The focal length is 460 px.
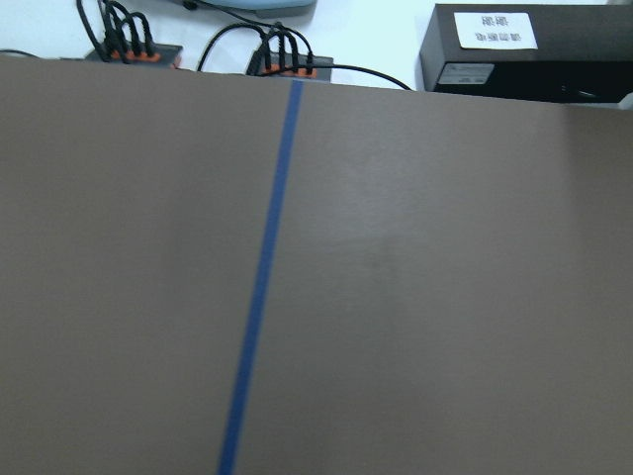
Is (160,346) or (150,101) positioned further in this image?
(150,101)

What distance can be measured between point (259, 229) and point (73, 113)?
192 mm

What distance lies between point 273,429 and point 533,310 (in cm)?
20.2

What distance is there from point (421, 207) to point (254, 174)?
135 millimetres

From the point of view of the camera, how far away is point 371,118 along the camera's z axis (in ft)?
1.280

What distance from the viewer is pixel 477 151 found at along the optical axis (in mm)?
380

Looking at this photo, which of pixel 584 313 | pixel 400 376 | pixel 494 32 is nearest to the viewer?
pixel 400 376

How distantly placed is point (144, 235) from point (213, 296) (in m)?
0.072

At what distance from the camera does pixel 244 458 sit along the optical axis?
28.9cm

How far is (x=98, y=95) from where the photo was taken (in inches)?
15.39

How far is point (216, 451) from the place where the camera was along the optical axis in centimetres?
29.0

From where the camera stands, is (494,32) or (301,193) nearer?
(301,193)

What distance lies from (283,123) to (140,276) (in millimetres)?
168

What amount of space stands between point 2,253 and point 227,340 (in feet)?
0.594

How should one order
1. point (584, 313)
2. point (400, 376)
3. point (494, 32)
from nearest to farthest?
point (400, 376) → point (584, 313) → point (494, 32)

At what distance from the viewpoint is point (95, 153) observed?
36.9cm

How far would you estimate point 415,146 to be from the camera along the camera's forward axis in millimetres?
380

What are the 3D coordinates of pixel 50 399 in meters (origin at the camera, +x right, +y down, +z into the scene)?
(-0.174, 0.107, 0.298)

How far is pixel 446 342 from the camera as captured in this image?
12.59 inches

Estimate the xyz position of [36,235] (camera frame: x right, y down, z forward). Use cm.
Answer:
(-21.0, -0.1, 34.1)

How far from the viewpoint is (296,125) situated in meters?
0.385

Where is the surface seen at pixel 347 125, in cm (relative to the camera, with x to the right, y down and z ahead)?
(2.6, -9.4, 38.7)
